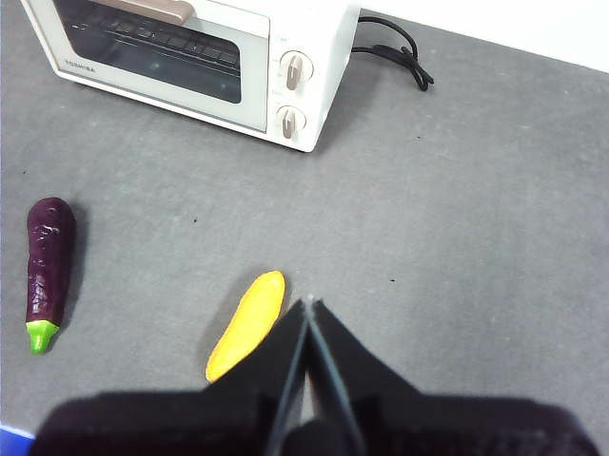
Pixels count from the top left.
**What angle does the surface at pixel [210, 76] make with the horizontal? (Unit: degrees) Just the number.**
59

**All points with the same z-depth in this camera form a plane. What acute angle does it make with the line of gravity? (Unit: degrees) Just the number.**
59

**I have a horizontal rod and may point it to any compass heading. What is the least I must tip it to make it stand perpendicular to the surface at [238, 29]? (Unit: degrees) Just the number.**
2

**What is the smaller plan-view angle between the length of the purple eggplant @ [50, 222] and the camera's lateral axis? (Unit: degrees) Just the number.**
82

